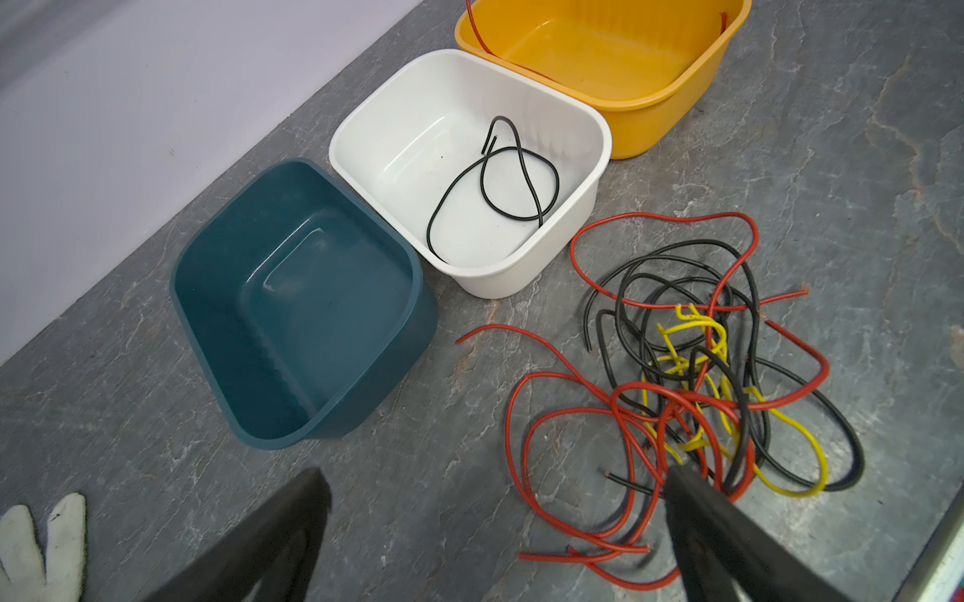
What distance along the pointing axis separates the jaws from the teal bin at <303, 299>? 240mm
Please tell me the depth of the white bin at <409, 139> as seen from the camera. 379mm
how far left or right do the fingers have to go to be in line with the orange bin at <630, 55> right: 155mm
If the gripper moves 490mm in the direction it points, is it still short of the orange bin at <630, 55>, or not? Return a boolean. false
